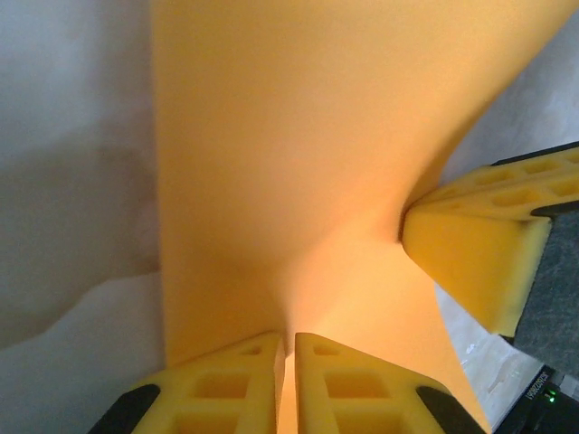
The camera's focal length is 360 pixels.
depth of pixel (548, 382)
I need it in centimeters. ~35.7 centimeters
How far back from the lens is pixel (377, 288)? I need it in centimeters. ~11.5 centimeters
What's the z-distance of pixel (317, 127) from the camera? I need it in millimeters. ~79 millimeters
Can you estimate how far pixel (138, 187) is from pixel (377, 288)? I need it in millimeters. ~83 millimeters
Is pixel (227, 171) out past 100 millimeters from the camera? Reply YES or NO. NO
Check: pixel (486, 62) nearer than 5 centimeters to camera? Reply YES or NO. NO
